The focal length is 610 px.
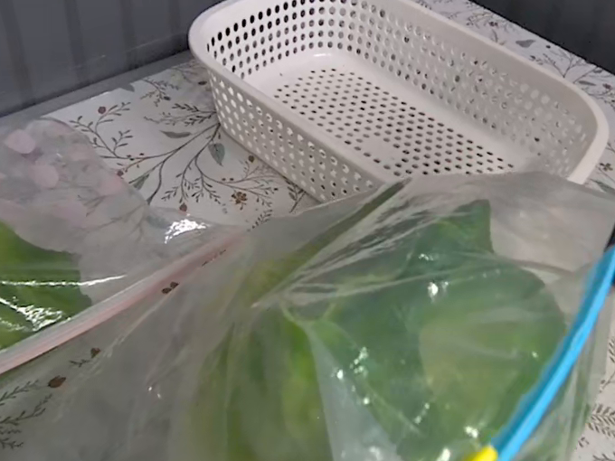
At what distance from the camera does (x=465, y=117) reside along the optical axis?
0.602m

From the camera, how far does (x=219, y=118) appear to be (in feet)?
1.873

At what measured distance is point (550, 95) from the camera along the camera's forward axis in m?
0.537

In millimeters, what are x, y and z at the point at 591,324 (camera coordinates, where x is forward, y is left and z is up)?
(128, -62, -19)

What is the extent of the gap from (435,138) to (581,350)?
484 millimetres

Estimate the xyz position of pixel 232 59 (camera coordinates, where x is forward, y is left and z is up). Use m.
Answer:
(0.599, 0.071, 0.158)

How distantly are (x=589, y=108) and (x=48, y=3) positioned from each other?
495mm

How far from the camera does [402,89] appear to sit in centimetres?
63.6

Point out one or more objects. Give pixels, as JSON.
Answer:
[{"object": "zip-top bag", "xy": [186, 314]}, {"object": "chinese cabbages", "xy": [394, 350]}]

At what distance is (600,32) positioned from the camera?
746 mm

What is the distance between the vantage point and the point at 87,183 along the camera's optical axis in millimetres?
452

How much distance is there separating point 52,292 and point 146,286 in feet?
0.170

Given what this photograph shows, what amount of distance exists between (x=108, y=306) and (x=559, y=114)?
1.347 ft

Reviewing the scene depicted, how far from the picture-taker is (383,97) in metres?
0.631

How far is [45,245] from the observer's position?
0.400 meters
